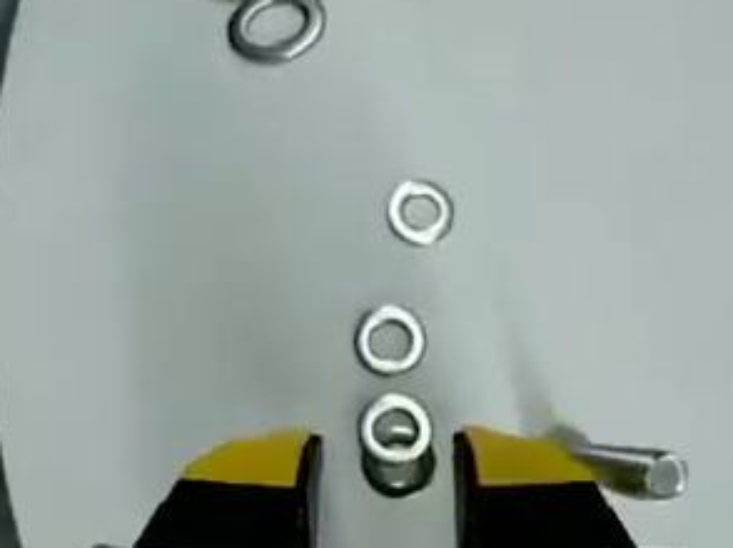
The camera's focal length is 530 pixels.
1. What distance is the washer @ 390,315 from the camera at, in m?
around 0.143 m
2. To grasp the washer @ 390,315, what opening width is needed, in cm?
around 1.8 cm
